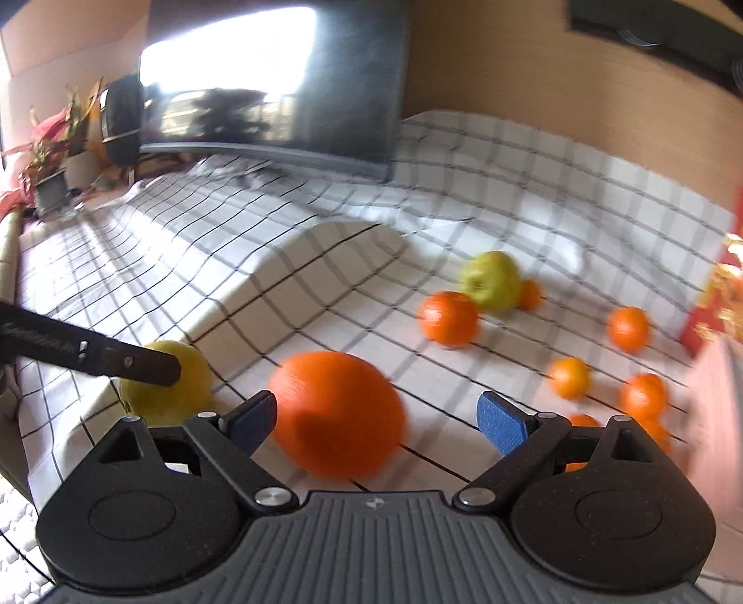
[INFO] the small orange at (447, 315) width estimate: 5 centimetres
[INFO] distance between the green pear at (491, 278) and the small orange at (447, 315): 6 centimetres
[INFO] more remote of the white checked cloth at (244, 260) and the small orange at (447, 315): the white checked cloth
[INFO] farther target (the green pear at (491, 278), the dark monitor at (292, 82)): the dark monitor
